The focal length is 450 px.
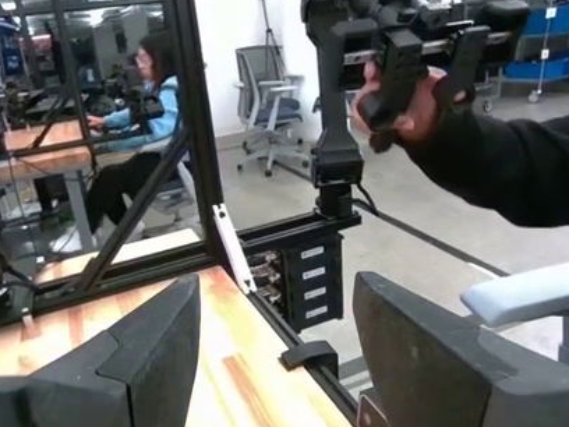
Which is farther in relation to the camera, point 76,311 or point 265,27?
point 265,27

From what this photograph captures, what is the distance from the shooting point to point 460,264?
2.385m

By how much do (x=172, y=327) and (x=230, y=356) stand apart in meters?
0.490

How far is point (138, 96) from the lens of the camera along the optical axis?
184.5 centimetres

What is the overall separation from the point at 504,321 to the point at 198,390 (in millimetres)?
529

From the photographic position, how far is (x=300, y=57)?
450.4 centimetres

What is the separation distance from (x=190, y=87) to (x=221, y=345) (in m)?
0.363

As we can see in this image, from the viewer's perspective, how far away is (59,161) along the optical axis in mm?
1696

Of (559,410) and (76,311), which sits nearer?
(559,410)

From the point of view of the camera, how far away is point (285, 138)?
4.361 meters

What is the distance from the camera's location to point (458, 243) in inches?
101.51

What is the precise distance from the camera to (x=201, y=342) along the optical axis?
56.8 centimetres

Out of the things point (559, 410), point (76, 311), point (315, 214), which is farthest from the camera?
point (315, 214)

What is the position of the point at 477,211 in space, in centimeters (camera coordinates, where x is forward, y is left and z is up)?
(295.6, -120.0, 1.3)

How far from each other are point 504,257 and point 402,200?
0.941 m

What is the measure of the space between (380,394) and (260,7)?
497.0 centimetres

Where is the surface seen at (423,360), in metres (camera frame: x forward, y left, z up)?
(0.077, -0.023, -0.024)

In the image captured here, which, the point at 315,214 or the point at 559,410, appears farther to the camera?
the point at 315,214

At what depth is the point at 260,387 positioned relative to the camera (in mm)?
489

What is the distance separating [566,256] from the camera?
7.784ft

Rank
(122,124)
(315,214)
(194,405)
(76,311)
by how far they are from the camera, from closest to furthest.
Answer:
(194,405) < (76,311) < (315,214) < (122,124)

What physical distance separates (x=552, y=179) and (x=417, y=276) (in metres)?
1.856

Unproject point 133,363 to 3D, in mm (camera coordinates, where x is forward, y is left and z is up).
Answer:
(62, 21, -21)
